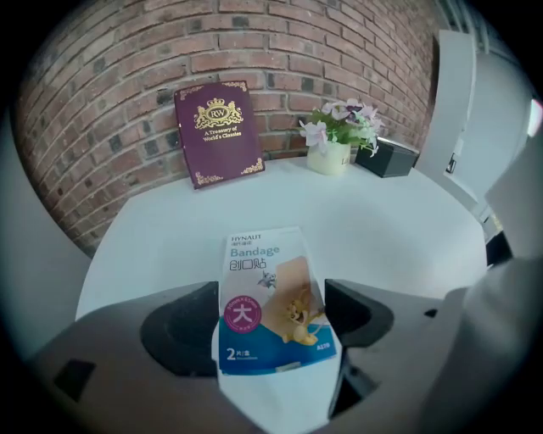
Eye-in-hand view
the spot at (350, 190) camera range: 0.251 m.
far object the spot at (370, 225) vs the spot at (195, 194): The spot at (195, 194).
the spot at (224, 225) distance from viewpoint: 0.188 m.
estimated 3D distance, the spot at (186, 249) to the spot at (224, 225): 0.066 m.
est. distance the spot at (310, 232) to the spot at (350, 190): 0.160 m.
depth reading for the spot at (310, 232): 0.176 m.
